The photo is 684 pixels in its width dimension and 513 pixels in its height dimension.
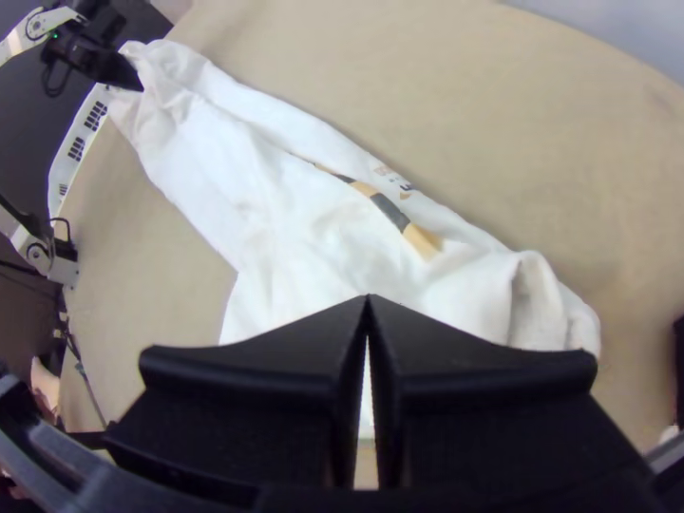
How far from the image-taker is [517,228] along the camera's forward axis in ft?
0.66

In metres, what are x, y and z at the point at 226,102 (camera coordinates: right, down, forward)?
(-0.137, -0.173, 0.330)

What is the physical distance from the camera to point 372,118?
26.5 cm

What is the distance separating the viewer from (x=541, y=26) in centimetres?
21.2

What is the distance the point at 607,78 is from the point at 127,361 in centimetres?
61.5

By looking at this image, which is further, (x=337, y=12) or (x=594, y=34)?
(x=337, y=12)

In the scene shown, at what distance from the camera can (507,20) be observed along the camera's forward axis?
22.8 cm

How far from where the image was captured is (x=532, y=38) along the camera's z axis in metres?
0.21

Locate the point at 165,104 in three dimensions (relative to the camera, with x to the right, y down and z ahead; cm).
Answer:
(-24.9, -19.9, 36.8)

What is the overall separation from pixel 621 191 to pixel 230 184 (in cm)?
32.8

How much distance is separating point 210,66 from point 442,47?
0.32 m

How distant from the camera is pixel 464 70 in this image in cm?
23.8

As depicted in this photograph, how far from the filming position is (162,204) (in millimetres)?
368

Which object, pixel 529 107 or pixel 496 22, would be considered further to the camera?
pixel 496 22

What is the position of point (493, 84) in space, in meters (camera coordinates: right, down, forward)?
(0.126, -0.143, 0.224)

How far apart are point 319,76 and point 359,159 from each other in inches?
5.10

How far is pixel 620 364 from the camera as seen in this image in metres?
0.15

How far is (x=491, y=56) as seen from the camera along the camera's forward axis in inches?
9.03

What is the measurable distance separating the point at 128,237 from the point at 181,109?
7.58 inches

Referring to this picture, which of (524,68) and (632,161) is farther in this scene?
(524,68)

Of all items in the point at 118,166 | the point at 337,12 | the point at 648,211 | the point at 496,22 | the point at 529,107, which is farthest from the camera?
the point at 118,166

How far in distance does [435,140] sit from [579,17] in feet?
0.83

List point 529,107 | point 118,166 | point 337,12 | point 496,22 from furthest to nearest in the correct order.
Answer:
point 118,166
point 337,12
point 496,22
point 529,107
